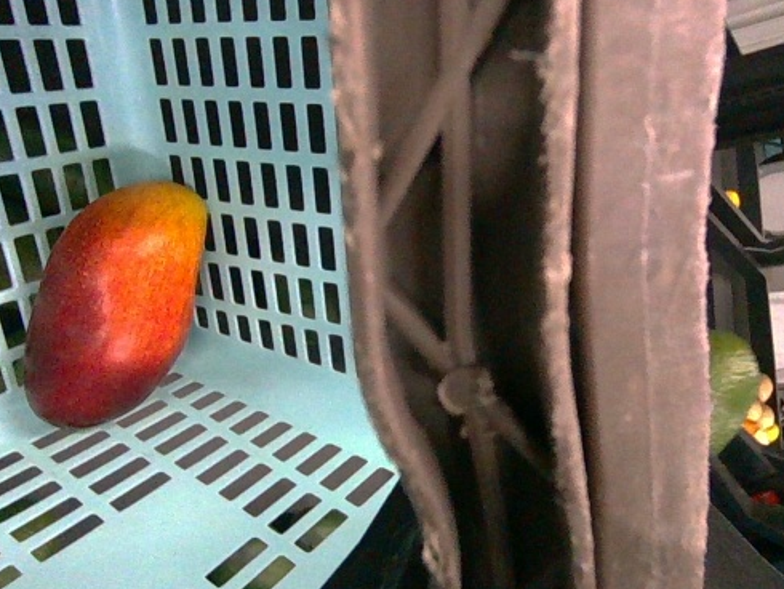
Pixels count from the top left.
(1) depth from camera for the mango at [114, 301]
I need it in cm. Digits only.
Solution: 27.8
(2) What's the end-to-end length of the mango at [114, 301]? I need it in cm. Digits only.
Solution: 11.7
